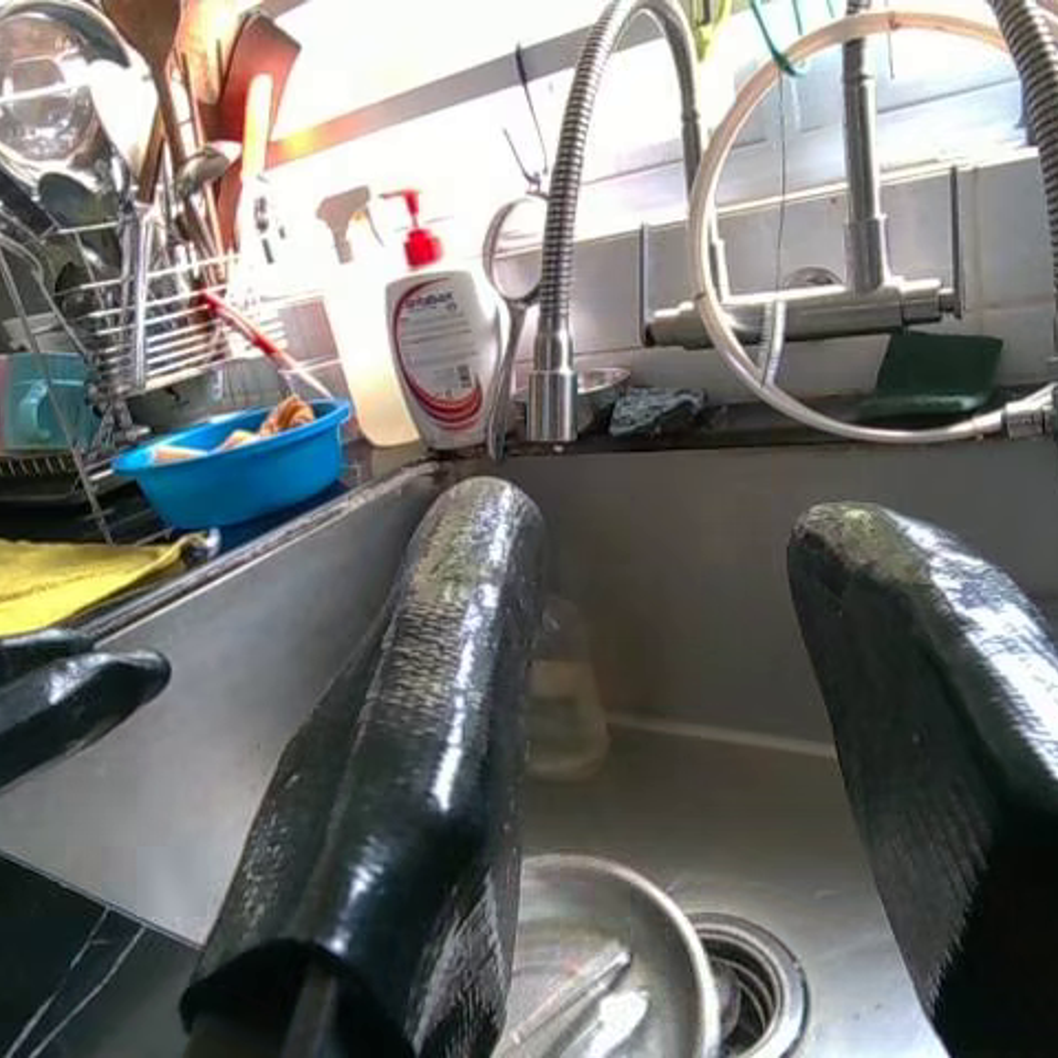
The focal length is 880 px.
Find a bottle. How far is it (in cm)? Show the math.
Pixel: (444, 309)
Endpoints: (386, 319), (501, 319)
Apparent size = 501 - 386 = 115 px
Physical size ≈ 8.7 cm
Depth = focal length × physical size / apparent size = 880 × 8.7 / 115 = 66.6 cm
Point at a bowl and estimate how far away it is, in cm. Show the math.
Pixel: (267, 474)
Endpoints: (147, 495), (339, 436)
Apparent size = √((339 - 147)² + (495 - 436)²) = 201 px
Physical size ≈ 13.1 cm
Depth = focal length × physical size / apparent size = 880 × 13.1 / 201 = 57.4 cm
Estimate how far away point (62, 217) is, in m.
0.645
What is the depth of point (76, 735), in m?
0.276
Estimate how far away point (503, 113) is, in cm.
63.4
